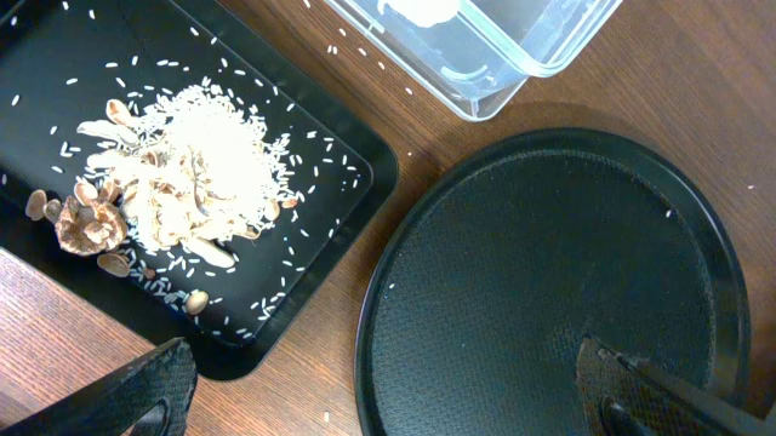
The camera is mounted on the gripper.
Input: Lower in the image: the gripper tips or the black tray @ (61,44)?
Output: The gripper tips
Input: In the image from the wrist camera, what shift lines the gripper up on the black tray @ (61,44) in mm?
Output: Left: 216 millimetres; up: 63 millimetres
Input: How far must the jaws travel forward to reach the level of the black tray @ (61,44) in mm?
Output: 210 millimetres
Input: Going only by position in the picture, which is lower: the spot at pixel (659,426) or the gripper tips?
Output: The spot at pixel (659,426)
